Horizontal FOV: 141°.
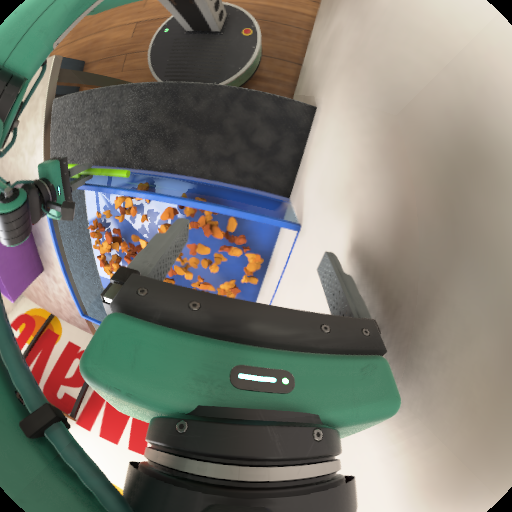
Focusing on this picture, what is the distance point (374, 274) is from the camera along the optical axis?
13.8 centimetres

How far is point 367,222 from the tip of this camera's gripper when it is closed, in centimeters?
9.8

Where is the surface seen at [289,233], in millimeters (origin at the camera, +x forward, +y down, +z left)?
(445, -49, -73)

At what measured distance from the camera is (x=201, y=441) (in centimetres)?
3.1

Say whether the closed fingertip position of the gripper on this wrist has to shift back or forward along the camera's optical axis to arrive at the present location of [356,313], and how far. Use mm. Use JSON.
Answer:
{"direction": "back", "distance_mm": 58}

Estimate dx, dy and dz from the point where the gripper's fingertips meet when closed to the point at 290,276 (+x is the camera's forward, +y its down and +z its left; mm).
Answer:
(201, 45, -61)

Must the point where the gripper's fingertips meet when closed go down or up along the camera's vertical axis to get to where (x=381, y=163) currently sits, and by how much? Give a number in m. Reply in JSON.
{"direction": "up", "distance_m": 0.072}

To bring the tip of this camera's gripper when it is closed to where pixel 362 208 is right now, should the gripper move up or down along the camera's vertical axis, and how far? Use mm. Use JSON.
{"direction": "up", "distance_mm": 36}

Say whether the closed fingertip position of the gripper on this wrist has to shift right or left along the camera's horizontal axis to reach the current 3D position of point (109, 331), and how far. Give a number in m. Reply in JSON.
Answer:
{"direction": "left", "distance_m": 0.046}

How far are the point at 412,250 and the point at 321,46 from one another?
0.778 metres

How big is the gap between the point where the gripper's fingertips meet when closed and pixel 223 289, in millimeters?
487

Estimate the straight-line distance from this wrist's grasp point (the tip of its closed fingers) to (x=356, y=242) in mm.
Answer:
91

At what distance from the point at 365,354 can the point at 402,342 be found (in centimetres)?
4.9

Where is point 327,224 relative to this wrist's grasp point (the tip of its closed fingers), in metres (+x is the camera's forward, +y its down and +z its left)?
(0.084, -0.031, -0.089)

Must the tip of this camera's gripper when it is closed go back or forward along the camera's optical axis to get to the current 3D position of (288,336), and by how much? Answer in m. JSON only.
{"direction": "back", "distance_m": 0.096}

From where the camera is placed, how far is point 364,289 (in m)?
0.147

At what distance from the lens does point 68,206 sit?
218mm

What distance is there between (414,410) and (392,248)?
4.10 inches

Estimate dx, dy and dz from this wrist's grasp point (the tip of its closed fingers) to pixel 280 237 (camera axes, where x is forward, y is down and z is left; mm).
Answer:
(371, -40, -63)

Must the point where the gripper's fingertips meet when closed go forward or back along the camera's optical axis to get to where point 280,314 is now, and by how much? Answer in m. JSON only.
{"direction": "back", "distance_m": 0.088}
